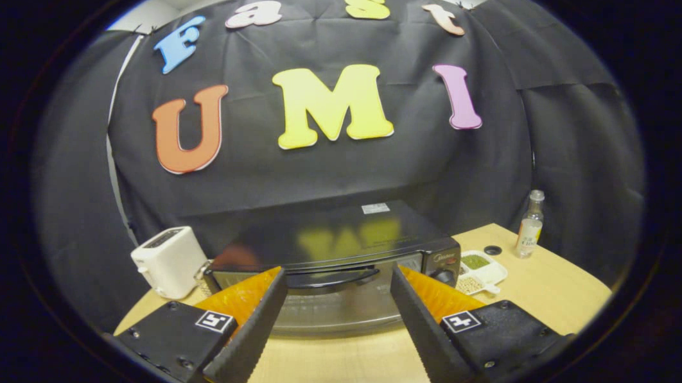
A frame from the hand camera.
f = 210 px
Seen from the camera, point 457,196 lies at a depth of 65.9 centimetres.
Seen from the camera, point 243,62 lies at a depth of 51.6 centimetres.
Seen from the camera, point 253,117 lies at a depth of 55.1 centimetres.
